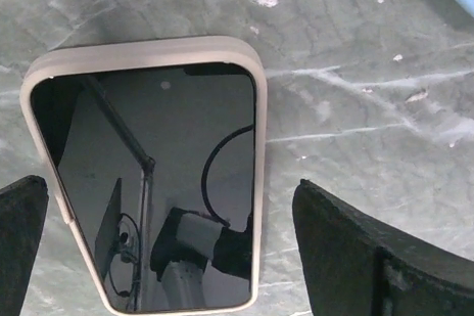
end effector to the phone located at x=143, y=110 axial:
1.3 cm
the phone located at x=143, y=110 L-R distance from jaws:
left: 0.7 cm
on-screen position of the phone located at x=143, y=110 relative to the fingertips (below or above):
above
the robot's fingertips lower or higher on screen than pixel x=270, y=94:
lower
